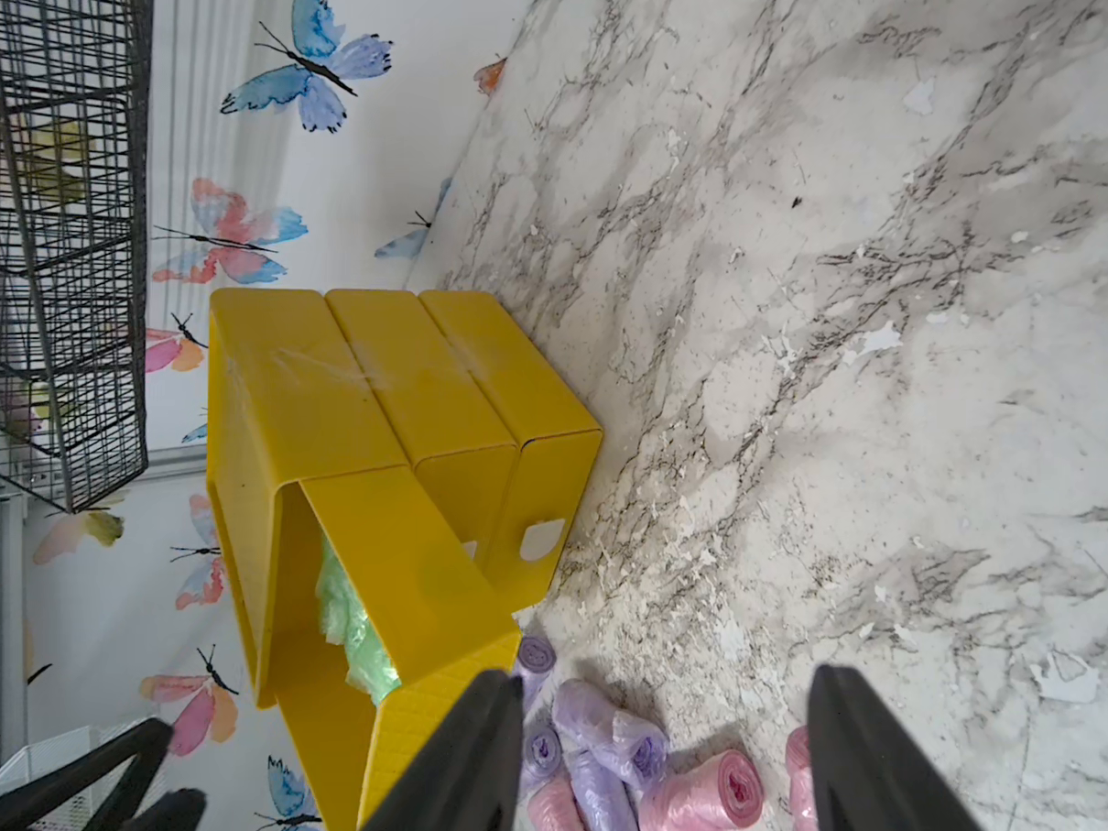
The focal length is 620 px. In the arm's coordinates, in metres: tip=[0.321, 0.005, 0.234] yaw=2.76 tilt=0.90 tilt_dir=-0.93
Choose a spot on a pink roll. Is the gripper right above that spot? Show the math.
Pink roll: at (701, 803)
Where the gripper would land: (1065, 478)
Error right in the picture ≈ -0.177 m
Error up in the picture ≈ -0.214 m
Picture right, in the arm's axes = (cos(yaw), sin(yaw)) = (cos(2.76), sin(2.76)) = (-0.928, 0.372)
Picture up, in the arm's axes = (-sin(yaw), cos(yaw)) = (-0.372, -0.928)
Move = error right × picture right + error up × picture up = -0.177 × (-0.928, 0.372) + (-0.214) × (-0.372, -0.928) = (0.244, 0.133) m
Goal = tip + move = (0.321, 0.005) + (0.244, 0.133) = (0.565, 0.138) m
Length of the move = √(0.244² + 0.133²) = 0.278 m
Lined up (within 0.02 m)? 0.278 ≥ 0.02, so no
